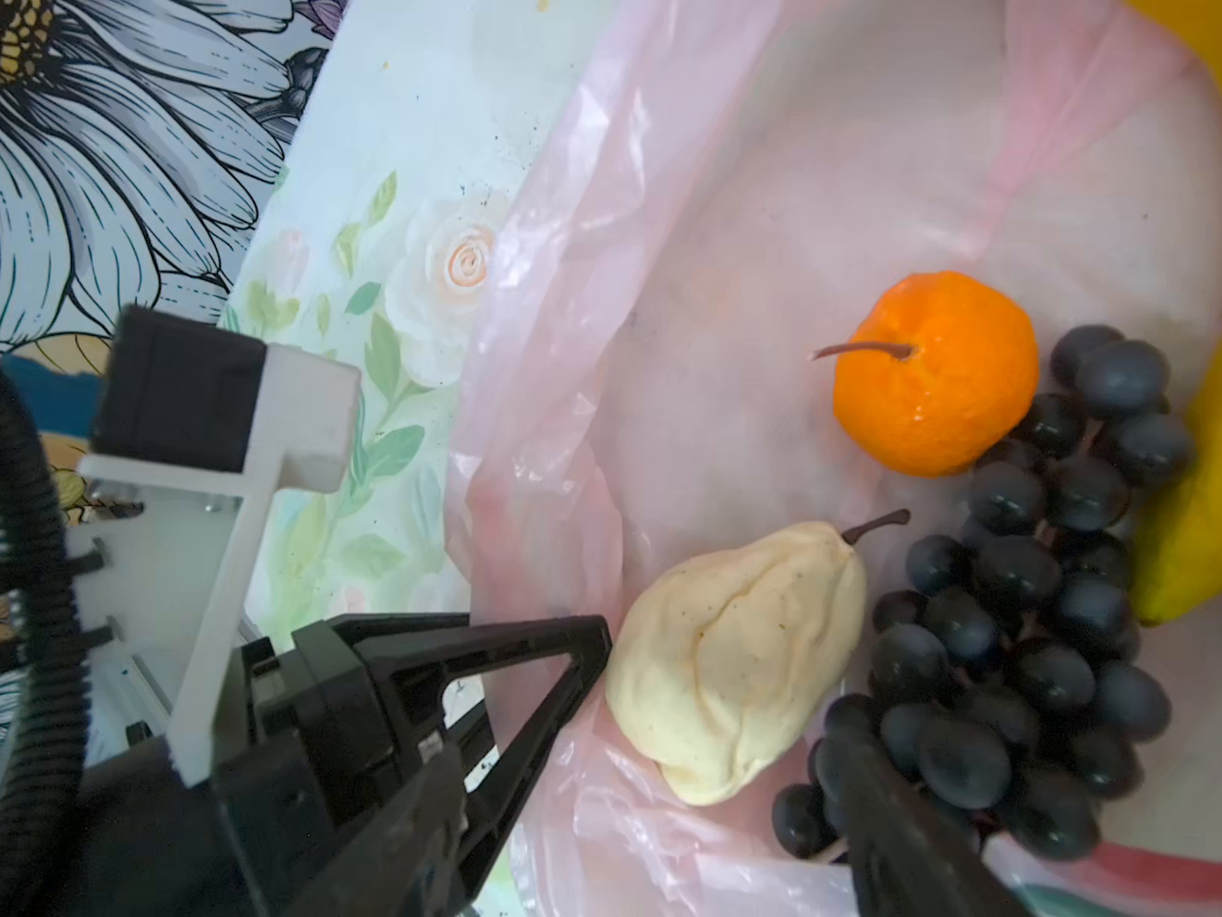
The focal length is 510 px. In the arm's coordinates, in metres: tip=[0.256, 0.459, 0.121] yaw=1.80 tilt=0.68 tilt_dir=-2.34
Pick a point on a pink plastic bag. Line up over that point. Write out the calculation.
Pink plastic bag: pixel (787, 154)
Where the gripper would land: (720, 703)
Offset right in the picture ≈ 0.014 m
Offset up in the picture ≈ 0.182 m
Picture right, in the arm's axes = (cos(yaw), sin(yaw)) = (cos(1.80), sin(1.80)) = (-0.227, 0.974)
Picture up, in the arm's axes = (-sin(yaw), cos(yaw)) = (-0.974, -0.227)
Move = offset right × picture right + offset up × picture up = 0.014 × (-0.227, 0.974) + 0.182 × (-0.974, -0.227) = (-0.180, -0.028) m
Target = tip + move = (0.256, 0.459) + (-0.180, -0.028) = (0.076, 0.431) m
Distance to move = √((-0.180)² + (-0.028)²) = 0.182 m
Lined up before the move (within 0.02 m)? 0.182 ≥ 0.02, so no
